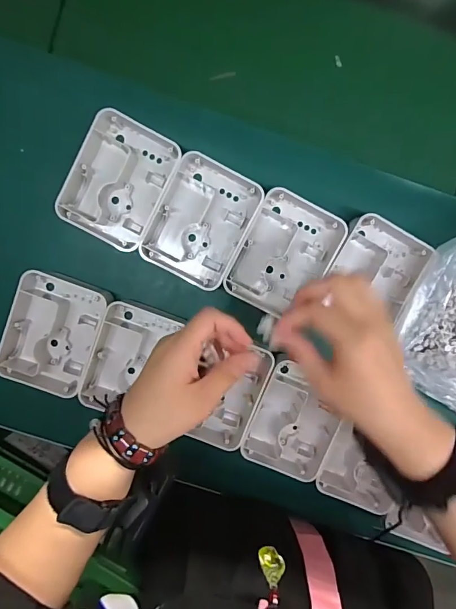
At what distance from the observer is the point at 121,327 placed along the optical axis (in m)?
0.48

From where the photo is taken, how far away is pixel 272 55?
18.41 inches

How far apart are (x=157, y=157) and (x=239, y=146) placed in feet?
0.33

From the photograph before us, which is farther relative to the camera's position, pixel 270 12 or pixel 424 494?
pixel 270 12

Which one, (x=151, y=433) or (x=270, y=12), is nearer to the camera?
(x=151, y=433)

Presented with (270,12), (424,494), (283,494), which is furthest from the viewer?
(283,494)

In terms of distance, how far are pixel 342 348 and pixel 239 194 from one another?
10.25 inches

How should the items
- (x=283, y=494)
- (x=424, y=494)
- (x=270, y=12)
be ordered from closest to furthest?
(x=424, y=494) → (x=270, y=12) → (x=283, y=494)

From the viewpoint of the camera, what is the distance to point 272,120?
48.5 centimetres

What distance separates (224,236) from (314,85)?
0.21 metres

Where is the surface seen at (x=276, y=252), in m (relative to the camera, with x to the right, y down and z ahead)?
(0.057, -0.061, 0.474)

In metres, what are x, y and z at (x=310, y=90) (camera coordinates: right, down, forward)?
(0.097, -0.252, 0.475)

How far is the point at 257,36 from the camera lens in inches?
18.16

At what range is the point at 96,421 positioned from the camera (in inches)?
11.62

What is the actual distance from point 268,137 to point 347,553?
0.51 m

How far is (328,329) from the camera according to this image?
10.65 inches

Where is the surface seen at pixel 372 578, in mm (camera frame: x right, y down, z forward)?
(165, 312, 459)

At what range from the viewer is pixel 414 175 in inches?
18.56

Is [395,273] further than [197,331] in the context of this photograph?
Yes

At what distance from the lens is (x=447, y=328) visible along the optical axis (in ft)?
1.52

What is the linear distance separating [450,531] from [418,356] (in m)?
0.21

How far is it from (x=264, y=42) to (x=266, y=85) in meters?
0.04

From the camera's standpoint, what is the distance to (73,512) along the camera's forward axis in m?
0.27
